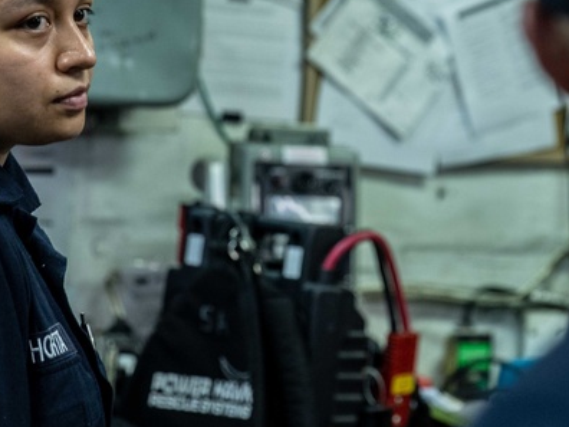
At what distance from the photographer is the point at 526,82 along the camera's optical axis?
151 inches

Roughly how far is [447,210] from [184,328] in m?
1.05

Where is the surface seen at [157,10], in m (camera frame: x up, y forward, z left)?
(0.42, 3.33, 0.26)

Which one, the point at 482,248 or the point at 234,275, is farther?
the point at 482,248

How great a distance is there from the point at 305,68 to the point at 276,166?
463mm

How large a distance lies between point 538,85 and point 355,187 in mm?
687

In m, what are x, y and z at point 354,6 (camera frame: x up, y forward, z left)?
(0.48, 3.73, -0.16)

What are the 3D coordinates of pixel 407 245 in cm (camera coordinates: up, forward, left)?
(-8, 381, -29)

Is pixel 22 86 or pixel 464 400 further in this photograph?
pixel 464 400

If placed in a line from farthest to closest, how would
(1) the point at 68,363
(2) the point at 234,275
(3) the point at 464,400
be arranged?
(3) the point at 464,400 → (2) the point at 234,275 → (1) the point at 68,363

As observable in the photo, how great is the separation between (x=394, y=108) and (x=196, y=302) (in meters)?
0.98

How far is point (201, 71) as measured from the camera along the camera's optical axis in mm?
3664

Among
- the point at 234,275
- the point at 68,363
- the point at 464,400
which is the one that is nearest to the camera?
the point at 68,363

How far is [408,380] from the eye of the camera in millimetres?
3178

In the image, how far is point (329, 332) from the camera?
3003mm

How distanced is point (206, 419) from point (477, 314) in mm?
1112

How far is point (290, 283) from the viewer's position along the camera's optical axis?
3.05m

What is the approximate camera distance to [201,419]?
2931mm

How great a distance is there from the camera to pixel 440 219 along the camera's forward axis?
3.83 metres

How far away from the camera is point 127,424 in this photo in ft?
9.86

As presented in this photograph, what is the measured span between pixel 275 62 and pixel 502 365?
0.87 meters

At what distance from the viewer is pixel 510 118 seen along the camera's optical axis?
383 centimetres

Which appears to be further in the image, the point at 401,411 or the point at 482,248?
the point at 482,248
